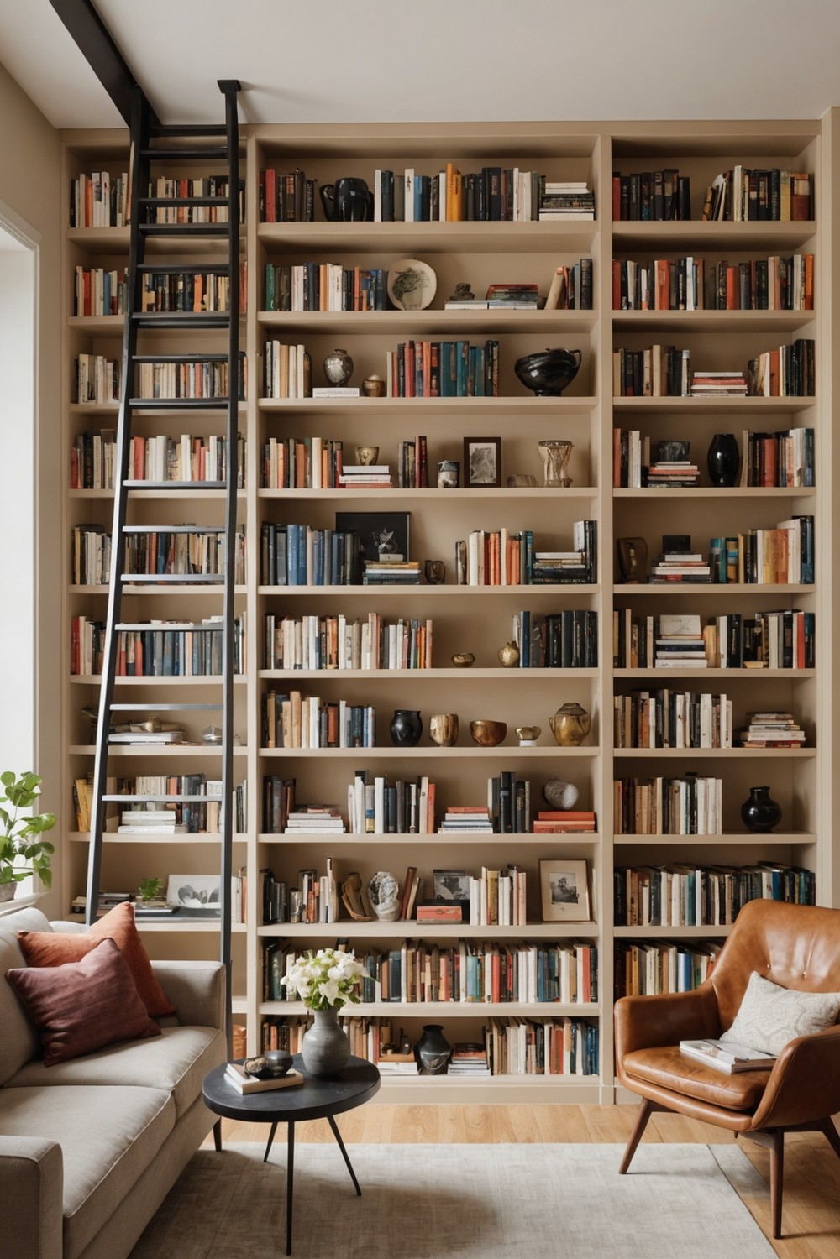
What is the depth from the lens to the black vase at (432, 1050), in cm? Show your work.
Edges: (432, 1024), (432, 1075)
True size across the view ≈ 18.9 cm
Size in the image = 1075 - 1024 = 51 px
Focal length ≈ 1070 px
Depth = focal length · true size / size in the image = 1070 · 18.9 / 51 = 396.5 cm
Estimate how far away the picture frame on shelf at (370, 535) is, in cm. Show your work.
Edges: (335, 529), (410, 529)
True size across the view ≈ 29.6 cm
Size in the image = 410 - 335 = 75 px
Depth = focal length · true size / size in the image = 1070 · 29.6 / 75 = 422.3 cm
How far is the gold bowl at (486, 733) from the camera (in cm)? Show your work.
Edges: (470, 732), (507, 732)
True size across the view ≈ 14.1 cm
Size in the image = 507 - 470 = 37 px
Depth = focal length · true size / size in the image = 1070 · 14.1 / 37 = 407.8 cm
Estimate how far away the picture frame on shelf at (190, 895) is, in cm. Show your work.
Edges: (166, 895), (219, 895)
True size across the view ≈ 21.1 cm
Size in the image = 219 - 166 = 53 px
Depth = focal length · true size / size in the image = 1070 · 21.1 / 53 = 426.0 cm
